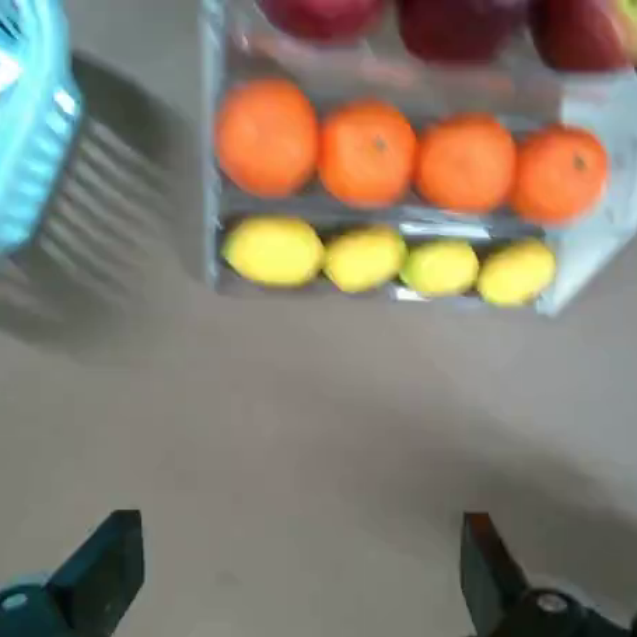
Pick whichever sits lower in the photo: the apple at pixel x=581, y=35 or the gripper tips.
In the photo, the gripper tips appear lower than the apple at pixel x=581, y=35.
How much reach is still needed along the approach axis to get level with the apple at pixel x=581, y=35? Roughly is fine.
Looks like 15 cm.
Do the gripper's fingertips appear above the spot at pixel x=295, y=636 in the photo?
Yes.
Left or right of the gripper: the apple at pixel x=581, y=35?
Right.
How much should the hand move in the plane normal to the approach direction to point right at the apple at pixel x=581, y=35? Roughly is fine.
Go 14 cm to the right and 19 cm up.
